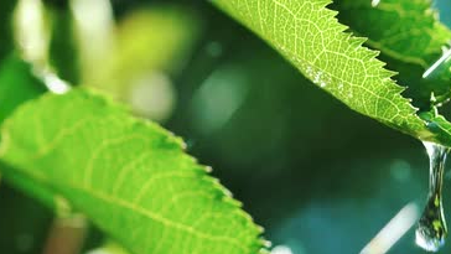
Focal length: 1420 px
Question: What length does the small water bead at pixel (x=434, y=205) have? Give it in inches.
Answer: 0.5 in

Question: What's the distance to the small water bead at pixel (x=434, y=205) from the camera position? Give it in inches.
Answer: 6.8 in

